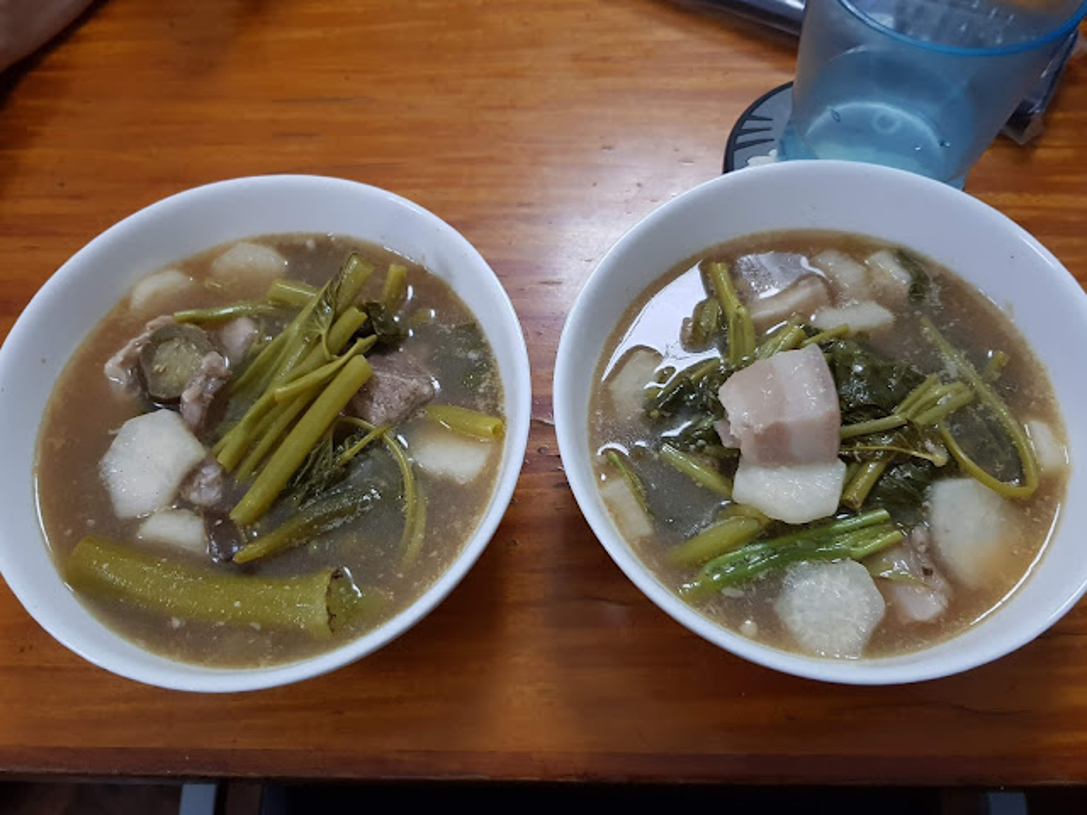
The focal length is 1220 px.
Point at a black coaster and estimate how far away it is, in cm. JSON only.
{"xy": [760, 129], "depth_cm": 46.2}
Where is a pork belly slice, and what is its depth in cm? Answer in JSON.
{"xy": [783, 410], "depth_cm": 34.0}
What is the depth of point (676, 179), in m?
0.459
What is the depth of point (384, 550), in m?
0.352
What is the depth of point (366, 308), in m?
0.381
